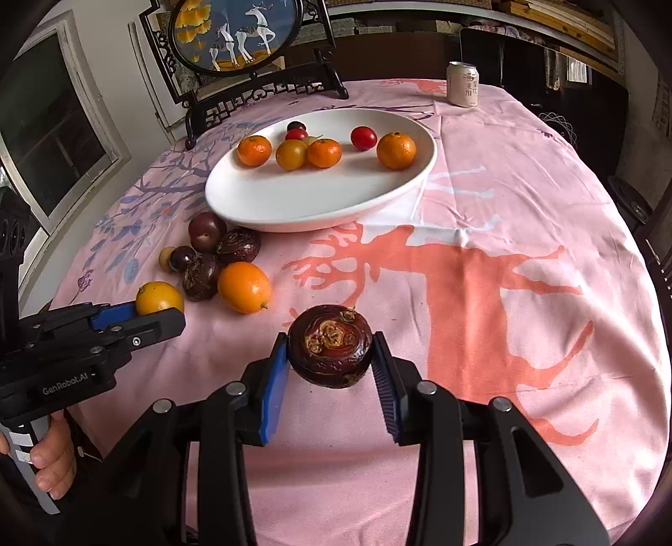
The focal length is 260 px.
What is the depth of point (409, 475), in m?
0.096
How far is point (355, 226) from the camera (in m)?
0.215
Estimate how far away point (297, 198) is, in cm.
24.7
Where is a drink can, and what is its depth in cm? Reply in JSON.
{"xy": [462, 84], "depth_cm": 33.5}
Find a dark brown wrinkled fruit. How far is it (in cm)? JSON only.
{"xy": [330, 350], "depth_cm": 10.6}
